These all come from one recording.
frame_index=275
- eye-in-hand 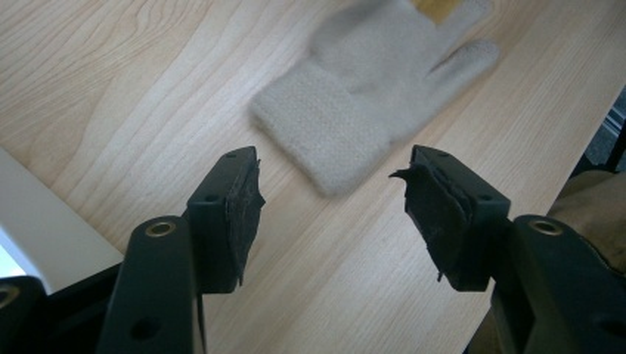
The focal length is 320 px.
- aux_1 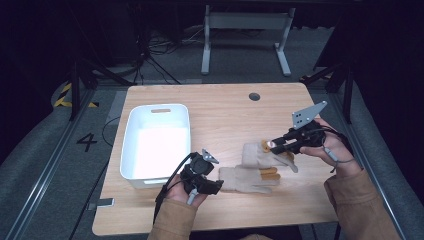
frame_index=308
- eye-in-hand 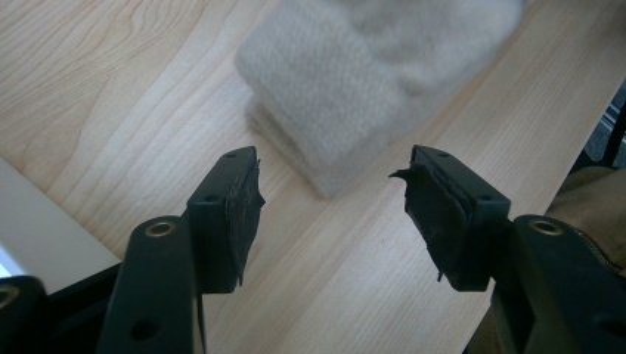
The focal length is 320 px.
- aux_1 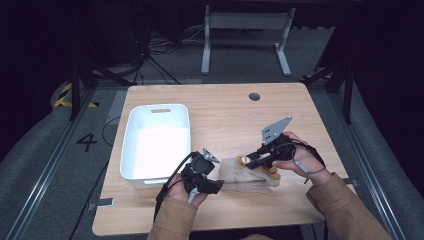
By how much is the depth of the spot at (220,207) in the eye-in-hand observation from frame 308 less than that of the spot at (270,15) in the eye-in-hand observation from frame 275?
5.5 in
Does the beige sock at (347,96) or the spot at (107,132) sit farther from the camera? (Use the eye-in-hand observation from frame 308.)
the spot at (107,132)
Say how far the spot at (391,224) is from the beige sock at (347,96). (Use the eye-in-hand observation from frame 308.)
3.2 in
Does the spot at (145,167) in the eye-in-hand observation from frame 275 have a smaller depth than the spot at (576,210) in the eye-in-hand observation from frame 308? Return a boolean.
true
